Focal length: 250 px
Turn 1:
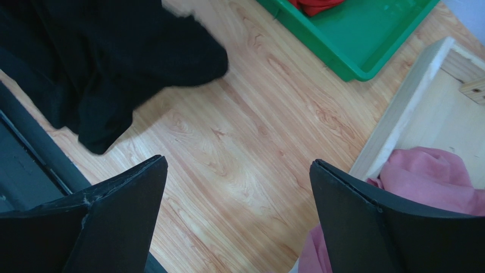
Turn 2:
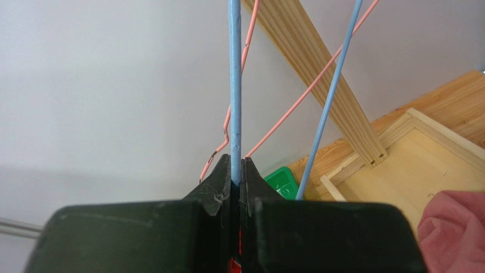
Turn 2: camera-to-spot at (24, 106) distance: 43.9 centimeters
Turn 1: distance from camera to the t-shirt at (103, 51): 35.0 centimeters
